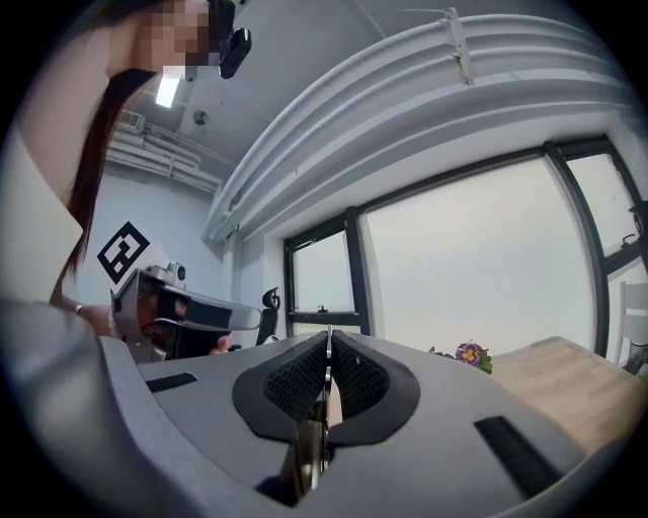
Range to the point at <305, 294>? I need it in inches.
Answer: 60.3 in.
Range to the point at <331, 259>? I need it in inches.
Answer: 53.9 in.
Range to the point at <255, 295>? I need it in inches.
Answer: 61.5 in.
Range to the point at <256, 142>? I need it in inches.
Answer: 30.9 in.
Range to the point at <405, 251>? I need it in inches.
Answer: 39.8 in.
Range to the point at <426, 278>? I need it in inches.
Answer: 35.3 in.
